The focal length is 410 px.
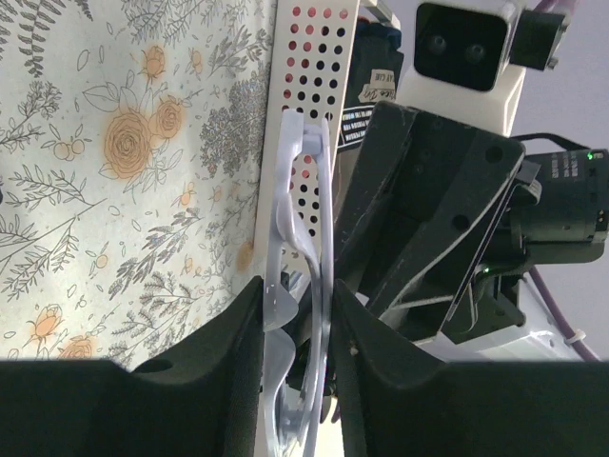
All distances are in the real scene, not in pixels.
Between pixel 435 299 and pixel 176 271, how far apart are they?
0.748ft

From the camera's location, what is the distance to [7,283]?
0.678 feet

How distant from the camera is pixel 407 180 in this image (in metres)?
0.203

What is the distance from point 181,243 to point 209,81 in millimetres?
132

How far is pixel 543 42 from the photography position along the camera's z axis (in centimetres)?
16.9

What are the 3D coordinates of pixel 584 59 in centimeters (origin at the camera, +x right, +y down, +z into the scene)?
(34.6, -20.8, 50.0)

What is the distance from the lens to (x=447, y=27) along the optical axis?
0.181m

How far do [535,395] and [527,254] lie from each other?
0.878ft

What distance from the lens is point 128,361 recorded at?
312mm

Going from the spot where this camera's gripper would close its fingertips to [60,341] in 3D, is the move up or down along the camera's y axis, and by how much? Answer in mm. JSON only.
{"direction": "down", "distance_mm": 48}

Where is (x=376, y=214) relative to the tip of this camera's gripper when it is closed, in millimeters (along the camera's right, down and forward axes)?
(35, -27, 42)

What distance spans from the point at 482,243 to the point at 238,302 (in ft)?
0.426

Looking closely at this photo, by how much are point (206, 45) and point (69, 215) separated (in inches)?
6.43

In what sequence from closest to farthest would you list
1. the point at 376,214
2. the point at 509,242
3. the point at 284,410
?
the point at 284,410 < the point at 376,214 < the point at 509,242

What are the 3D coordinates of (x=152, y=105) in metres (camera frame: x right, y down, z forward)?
(-0.101, -0.082, 0.272)

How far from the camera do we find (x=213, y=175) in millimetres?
360

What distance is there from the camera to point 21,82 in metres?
0.191

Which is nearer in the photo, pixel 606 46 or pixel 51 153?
pixel 51 153

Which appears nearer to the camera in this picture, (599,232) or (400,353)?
(400,353)

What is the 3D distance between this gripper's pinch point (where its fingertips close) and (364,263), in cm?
6.4

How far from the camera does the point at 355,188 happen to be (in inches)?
7.40

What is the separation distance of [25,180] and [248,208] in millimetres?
250

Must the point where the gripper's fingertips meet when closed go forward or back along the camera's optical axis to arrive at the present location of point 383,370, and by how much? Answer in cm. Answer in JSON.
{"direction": "back", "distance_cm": 8.1}

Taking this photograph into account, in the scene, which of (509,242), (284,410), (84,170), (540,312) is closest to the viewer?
(284,410)

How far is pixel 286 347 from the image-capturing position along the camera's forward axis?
0.485 ft

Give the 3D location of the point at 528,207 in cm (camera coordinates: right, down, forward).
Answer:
(13.5, -1.3, 24.4)

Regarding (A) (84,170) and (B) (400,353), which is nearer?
(B) (400,353)
